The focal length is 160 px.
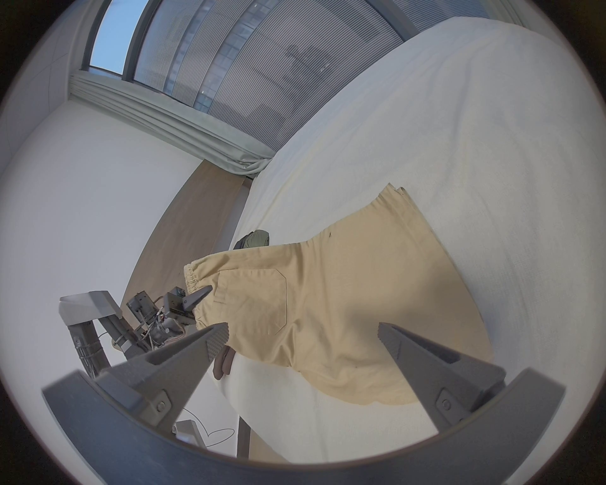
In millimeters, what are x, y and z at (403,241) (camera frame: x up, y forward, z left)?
(2, 186, -127)

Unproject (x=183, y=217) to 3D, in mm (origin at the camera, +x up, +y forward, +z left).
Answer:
(165, 913, 768)

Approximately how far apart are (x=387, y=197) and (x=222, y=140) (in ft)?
4.247

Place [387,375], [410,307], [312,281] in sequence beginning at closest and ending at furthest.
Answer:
[387,375] < [410,307] < [312,281]

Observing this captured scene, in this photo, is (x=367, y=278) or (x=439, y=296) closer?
(x=439, y=296)

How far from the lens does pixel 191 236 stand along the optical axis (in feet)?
2.995

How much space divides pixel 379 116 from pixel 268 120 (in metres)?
1.074

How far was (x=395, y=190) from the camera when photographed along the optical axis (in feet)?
0.673

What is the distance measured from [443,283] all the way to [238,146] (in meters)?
1.377

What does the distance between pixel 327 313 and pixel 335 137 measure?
50.1cm

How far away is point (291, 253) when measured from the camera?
0.311 metres

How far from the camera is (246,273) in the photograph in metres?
0.293

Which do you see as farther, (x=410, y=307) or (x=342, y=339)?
(x=342, y=339)

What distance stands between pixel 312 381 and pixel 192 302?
249 millimetres

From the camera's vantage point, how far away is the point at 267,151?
118.7 cm

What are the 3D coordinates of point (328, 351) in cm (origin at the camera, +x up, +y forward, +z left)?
(-14.1, 18.8, -3.4)

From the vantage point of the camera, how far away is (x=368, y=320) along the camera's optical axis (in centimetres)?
17.8

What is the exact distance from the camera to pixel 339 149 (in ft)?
1.343

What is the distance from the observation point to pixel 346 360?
0.165 metres

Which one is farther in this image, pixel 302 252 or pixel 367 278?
pixel 302 252

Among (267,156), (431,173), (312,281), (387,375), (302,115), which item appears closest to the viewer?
(387,375)

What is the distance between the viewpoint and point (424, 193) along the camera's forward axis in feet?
0.594

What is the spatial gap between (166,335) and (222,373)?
258mm
